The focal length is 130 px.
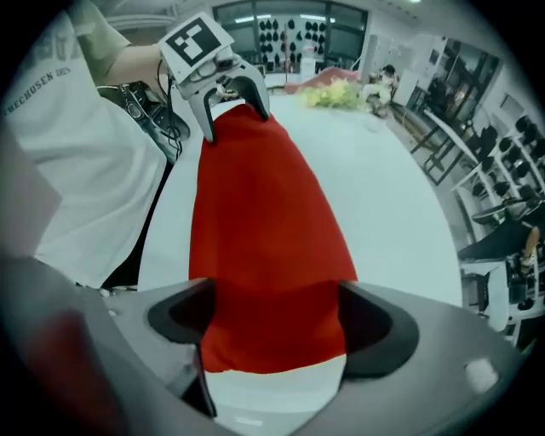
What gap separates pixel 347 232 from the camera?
164 mm

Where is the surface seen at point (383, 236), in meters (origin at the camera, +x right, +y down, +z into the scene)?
(0.165, 0.027, 0.154)

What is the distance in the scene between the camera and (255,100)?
0.175m

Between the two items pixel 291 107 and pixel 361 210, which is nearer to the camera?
pixel 361 210

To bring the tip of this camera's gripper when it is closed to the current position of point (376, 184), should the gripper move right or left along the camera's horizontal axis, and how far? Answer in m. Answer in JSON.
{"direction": "right", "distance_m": 0.198}

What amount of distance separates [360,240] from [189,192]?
0.301m

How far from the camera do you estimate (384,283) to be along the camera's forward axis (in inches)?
5.02

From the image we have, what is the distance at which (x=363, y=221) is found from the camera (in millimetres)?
167

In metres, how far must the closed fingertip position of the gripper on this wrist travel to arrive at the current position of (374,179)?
0.251

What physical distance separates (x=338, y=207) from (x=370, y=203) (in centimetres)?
6.0

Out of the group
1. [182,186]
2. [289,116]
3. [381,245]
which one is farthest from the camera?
[289,116]

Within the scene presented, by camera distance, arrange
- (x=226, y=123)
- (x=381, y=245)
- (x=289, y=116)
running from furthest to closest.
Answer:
(x=289, y=116) → (x=226, y=123) → (x=381, y=245)

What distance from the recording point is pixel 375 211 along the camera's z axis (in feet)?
0.563

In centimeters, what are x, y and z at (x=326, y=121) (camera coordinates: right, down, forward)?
(14.7, -26.2, 28.5)

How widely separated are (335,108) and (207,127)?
15.61 inches

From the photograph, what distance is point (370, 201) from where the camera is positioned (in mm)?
180

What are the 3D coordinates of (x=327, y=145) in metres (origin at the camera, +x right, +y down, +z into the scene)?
(0.119, -0.157, 0.243)

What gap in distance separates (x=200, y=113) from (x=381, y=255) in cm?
33.8

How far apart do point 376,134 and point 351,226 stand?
303 millimetres

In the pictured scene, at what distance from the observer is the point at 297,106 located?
0.331 meters

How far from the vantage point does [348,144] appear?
24.1 cm

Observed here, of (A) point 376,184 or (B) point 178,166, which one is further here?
(B) point 178,166

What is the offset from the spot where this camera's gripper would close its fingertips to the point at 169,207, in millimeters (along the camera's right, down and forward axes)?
(-196, -75, 107)

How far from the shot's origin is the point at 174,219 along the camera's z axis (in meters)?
0.201

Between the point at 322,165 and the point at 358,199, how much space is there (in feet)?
0.291

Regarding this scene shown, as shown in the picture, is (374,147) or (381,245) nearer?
(381,245)
